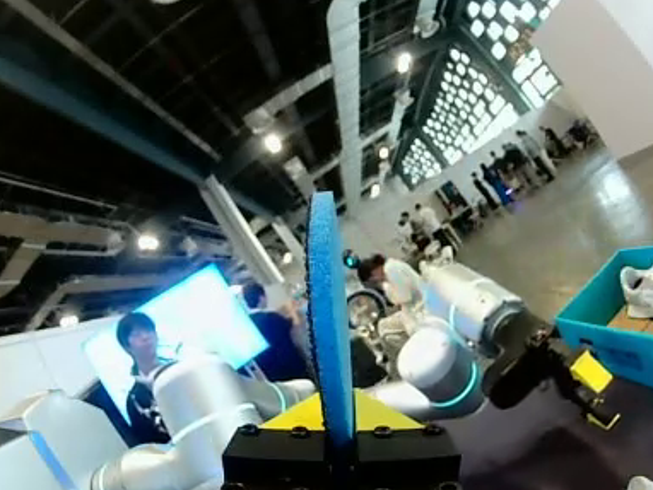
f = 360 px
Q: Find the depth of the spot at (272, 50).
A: 501cm
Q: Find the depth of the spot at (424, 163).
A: 769cm
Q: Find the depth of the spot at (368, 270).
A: 354cm
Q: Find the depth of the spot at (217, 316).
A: 212cm
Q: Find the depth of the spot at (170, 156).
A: 538cm
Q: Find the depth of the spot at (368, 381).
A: 267cm
